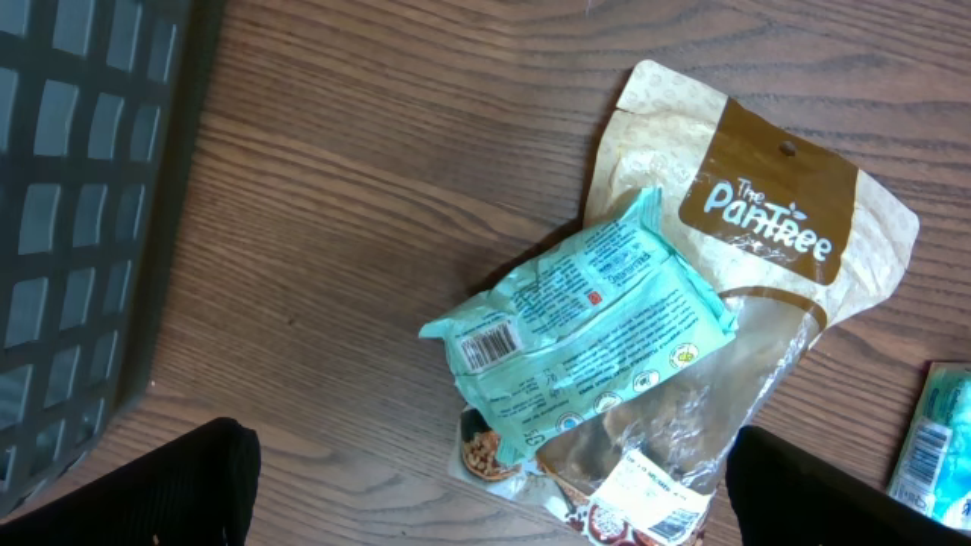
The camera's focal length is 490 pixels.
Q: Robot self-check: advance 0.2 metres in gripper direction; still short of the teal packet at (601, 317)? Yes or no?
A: No
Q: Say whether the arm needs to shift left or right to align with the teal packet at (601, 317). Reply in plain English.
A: With the gripper as reference, the teal packet at (601, 317) sits to the right.
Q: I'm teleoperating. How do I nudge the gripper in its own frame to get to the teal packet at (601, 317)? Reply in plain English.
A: The fingertips will meet the teal packet at (601, 317) after a gripper-frame move of 0.050 metres right, 0.039 metres down and 0.114 metres forward.
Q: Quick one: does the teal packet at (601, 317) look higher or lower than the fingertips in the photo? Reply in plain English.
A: The teal packet at (601, 317) is higher in the photo.
